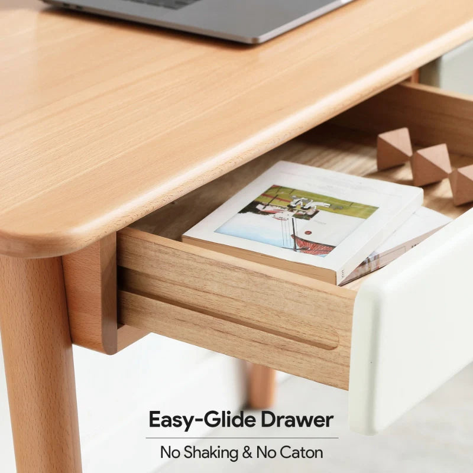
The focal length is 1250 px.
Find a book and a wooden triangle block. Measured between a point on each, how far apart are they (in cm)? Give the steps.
Book: pixel (308, 219), depth: about 102.7 cm
Wooden triangle block: pixel (430, 165), depth: about 112.1 cm
Difference across the image: about 12.5 cm
Depth difference = 112.1 - 102.7 = 9.4 cm
Distance = sqrt(difference across the image^2 + depth difference^2) = sqrt(12.5^2 + 9.4^2) = 15.6 cm
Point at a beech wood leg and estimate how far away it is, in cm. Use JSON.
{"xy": [262, 386], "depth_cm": 164.5}
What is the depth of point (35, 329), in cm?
94.1
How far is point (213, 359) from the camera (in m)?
1.59
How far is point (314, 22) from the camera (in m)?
1.15
